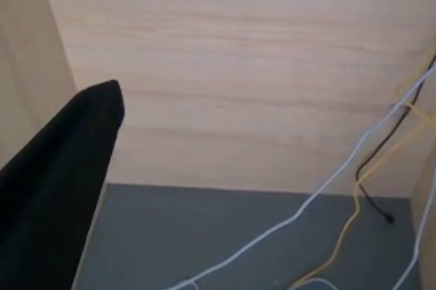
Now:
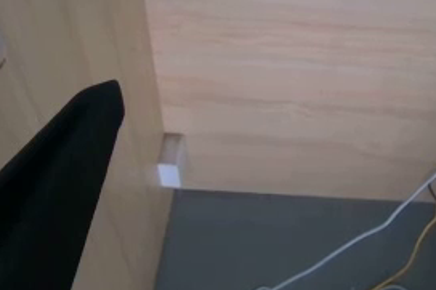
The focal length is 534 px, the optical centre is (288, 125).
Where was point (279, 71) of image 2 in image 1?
[190, 63]
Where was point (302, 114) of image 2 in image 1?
[219, 107]
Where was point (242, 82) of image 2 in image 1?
[155, 75]
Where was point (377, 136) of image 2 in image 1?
[298, 129]
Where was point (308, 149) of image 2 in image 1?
[232, 142]
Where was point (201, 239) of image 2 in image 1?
[127, 232]
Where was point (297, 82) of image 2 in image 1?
[209, 74]
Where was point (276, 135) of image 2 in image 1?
[198, 128]
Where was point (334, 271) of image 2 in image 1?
[258, 264]
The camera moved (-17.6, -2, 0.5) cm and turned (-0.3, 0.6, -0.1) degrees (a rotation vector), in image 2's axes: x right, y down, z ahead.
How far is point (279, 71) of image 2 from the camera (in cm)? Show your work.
Same point in image 1: (190, 63)
Lens distortion: small
Without the rotation = (190, 63) rotated by (0.3, -0.6, 0.1) degrees = (184, 60)
Parallax in x = 184 - 279 = -95 px
Pixels from centre = 184 - 288 = -104 px
Depth = (focal length * move right - pixels from centre * move ahead) / parallax = (534 * (-17.6) - (-104) * 0.5) / (-95) = (-9398.4 - (-52)) / (-95) = -9346.4 / (-95) = 98.4 cm
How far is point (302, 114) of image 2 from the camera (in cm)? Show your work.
Same point in image 1: (219, 107)
Lens distortion: small
Without the rotation = (219, 107) rotated by (0.3, -0.6, 0.1) degrees = (213, 104)
Parallax in x = 213 - 302 = -89 px
Pixels from centre = 213 - 288 = -75 px
Depth = (focal length * move right - pixels from centre * move ahead) / parallax = (534 * (-17.6) - (-75) * 0.5) / (-89) = (-9398.4 - (-37.5)) / (-89) = -9360.9 / (-89) = 105.2 cm
